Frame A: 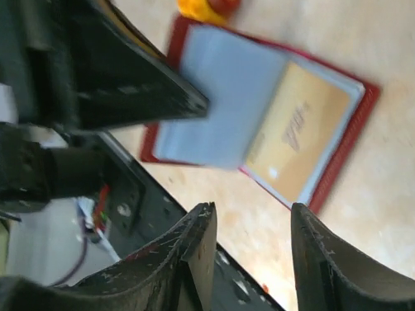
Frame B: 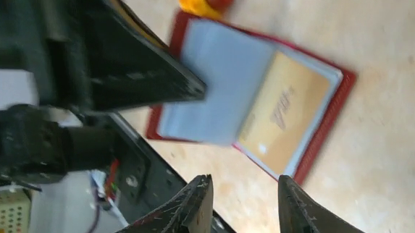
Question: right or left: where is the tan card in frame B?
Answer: right

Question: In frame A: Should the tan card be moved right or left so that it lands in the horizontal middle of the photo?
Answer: left

